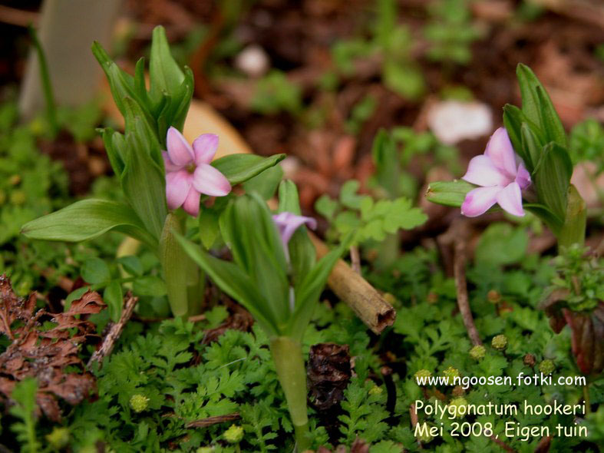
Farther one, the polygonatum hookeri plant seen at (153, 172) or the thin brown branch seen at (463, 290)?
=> thin brown branch
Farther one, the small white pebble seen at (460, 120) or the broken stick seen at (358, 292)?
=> small white pebble
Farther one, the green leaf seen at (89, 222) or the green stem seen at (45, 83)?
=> green stem
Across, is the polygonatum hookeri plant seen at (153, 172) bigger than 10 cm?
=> No
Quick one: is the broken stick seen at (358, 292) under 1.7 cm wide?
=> Yes
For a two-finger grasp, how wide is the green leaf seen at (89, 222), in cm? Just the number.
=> 0.8
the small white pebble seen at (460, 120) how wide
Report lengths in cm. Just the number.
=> 1.5
